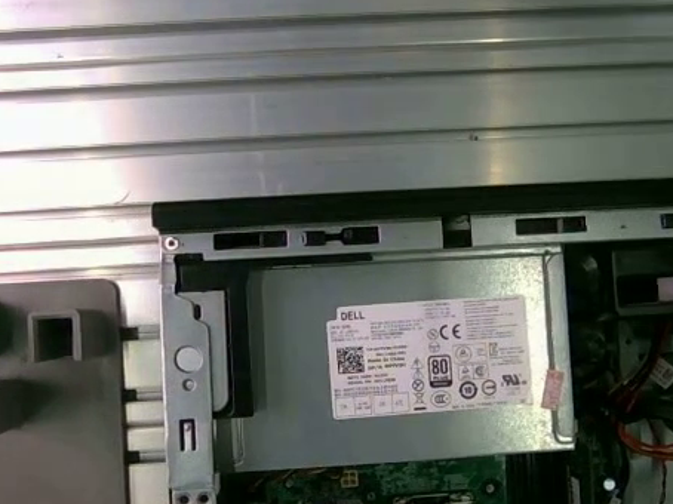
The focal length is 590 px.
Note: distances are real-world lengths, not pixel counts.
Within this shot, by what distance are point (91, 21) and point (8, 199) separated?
129 millimetres

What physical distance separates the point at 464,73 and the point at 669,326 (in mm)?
202

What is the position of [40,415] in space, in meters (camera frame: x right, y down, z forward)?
(-0.187, 0.104, 0.354)

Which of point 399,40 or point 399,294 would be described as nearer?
point 399,294

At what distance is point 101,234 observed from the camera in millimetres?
374

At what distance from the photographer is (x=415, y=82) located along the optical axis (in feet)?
1.317

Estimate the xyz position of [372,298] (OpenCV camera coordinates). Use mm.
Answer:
(14, 18, 224)

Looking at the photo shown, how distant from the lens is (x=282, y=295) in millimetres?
221

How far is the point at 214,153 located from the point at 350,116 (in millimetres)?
93

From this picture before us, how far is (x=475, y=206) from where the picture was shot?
0.722 feet

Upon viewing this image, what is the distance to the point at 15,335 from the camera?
0.358 metres

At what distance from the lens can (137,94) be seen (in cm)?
38.5

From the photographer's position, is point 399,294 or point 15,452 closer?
point 399,294

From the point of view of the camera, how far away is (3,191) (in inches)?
14.60

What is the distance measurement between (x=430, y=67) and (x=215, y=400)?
286 millimetres

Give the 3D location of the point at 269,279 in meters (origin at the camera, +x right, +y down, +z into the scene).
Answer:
(-0.026, 0.010, 0.221)

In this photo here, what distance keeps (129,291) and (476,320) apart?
0.236 metres

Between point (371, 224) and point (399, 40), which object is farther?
point (399, 40)

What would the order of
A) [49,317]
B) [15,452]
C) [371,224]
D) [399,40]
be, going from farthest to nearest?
[399,40]
[15,452]
[49,317]
[371,224]

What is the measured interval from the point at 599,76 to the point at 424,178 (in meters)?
0.139

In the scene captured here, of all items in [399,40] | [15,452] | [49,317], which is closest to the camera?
[49,317]

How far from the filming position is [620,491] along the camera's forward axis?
13.95 inches

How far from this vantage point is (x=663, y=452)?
34.3cm
